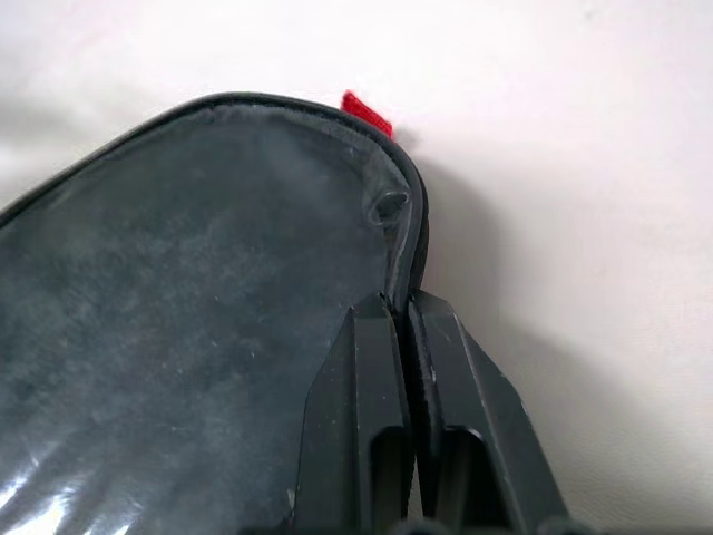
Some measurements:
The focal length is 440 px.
Query: Quick check: how far is the spot at pixel <60, 501> from the spot at pixel <76, 232> in cm? Roughly is fine. Digits only.
Result: 10
Query: Quick check: how far is the spot at pixel <230, 266> from the spot at pixel <549, 254> in cm? Roughly is fine. Digits only.
Result: 9
Query: Quick check: how far is the spot at pixel <31, 353> from the spot at pixel <486, 370> in cm? Roughly is fine. Digits only.
Result: 15
Query: Work out how far the spot at pixel <230, 266> is from the camera's viewpoint. Give it in cm. Roughly is fine. Digits only.
Result: 13
Query: Find the depth of the spot at pixel <486, 370>. Give it in cm. Roughly is fine. Digits only.
Result: 7
Query: Identify whichever of the spot at pixel <31, 353> and the spot at pixel <60, 501> lies farther from the camera.
Result: spot at pixel <31, 353>
